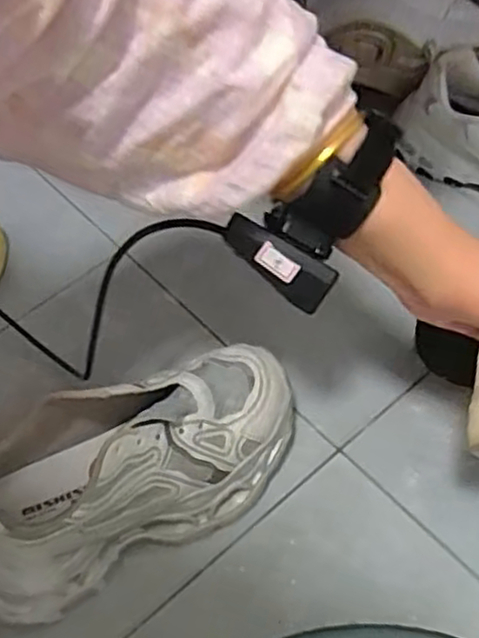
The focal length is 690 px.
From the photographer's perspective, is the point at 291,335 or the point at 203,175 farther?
the point at 291,335

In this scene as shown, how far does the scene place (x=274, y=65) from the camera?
13.17 inches

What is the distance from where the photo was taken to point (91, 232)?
2.385ft

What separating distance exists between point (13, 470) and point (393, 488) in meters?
0.293

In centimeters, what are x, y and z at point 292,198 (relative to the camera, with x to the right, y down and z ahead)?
(2.9, -6.5, 38.3)

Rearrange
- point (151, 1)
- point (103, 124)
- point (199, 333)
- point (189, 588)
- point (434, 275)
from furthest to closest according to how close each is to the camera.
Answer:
point (199, 333)
point (189, 588)
point (434, 275)
point (103, 124)
point (151, 1)

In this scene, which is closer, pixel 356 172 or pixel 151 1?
pixel 151 1

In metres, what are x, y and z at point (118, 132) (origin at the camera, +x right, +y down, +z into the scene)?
(-0.061, -0.092, 0.355)

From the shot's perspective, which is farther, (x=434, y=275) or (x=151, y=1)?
(x=434, y=275)

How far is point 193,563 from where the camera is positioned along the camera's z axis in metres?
0.507

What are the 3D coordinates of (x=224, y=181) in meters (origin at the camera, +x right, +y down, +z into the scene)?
(-0.008, -0.069, 0.360)

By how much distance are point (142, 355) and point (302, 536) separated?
237 millimetres

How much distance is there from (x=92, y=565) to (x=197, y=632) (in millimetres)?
91

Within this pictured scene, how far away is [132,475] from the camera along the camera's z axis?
450 mm

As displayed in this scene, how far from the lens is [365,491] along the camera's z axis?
539 mm

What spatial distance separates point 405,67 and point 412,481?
0.405 meters

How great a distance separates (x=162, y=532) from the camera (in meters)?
0.499

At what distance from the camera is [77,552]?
0.464 m

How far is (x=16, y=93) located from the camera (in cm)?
33.5

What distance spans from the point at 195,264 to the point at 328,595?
0.332 metres

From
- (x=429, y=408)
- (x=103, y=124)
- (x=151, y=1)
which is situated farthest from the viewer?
(x=429, y=408)

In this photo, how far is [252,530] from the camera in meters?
0.519

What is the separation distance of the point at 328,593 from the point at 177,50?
0.374m
